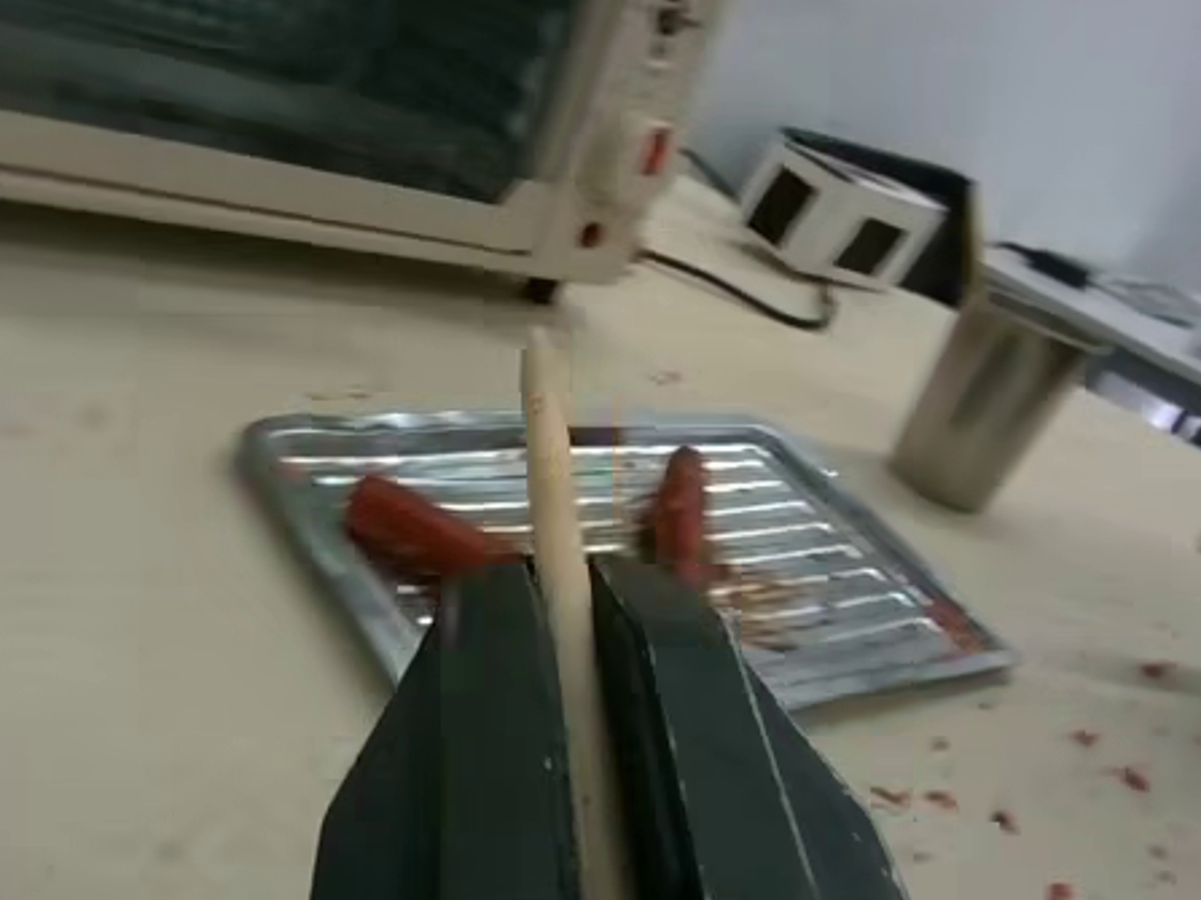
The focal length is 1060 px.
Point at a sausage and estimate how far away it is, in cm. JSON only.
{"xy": [396, 522], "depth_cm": 27.2}
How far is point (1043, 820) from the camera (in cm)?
27.0
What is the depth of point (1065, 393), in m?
0.450
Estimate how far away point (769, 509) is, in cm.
38.5
